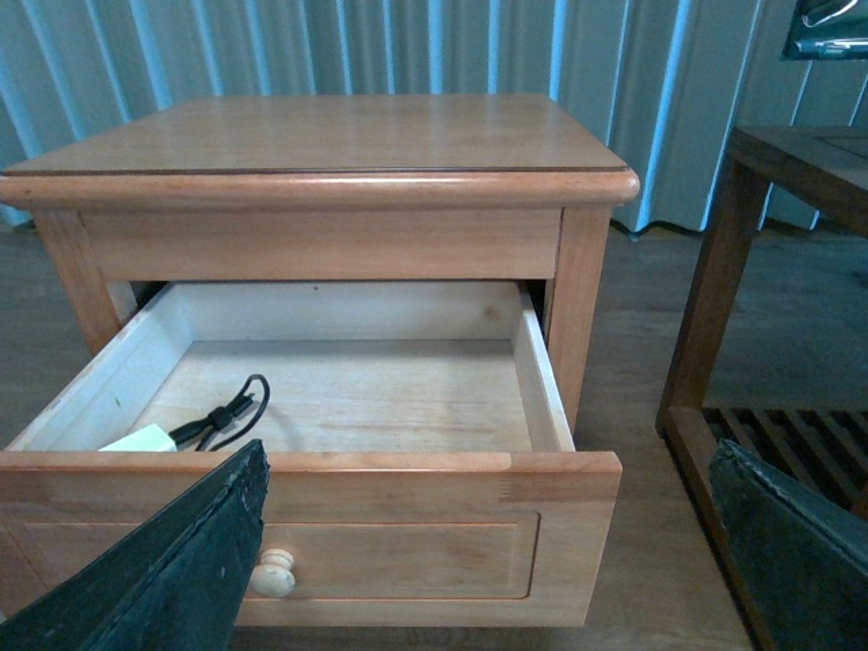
To line the gripper up with the round knob near <274, 577>, it needs to move 9.4 cm left.
The TCP, moving up or down in the tool frame to center on the round knob near <274, 577>, needs to go 18.7 cm down.
Moving straight along its axis, the tool tip reaches the level of the round knob near <274, 577> after 10.6 cm.
